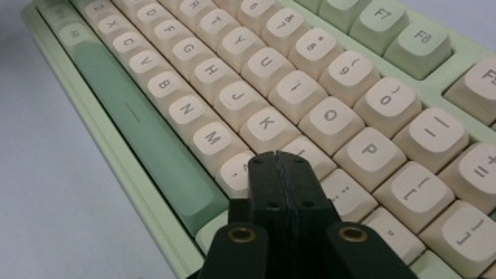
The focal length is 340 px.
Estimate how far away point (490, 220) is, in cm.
9.6
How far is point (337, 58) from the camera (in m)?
0.131
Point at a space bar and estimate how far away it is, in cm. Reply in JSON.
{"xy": [192, 192], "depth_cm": 12.1}
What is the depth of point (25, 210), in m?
0.162
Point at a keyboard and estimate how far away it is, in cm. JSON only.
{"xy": [220, 67], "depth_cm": 14.5}
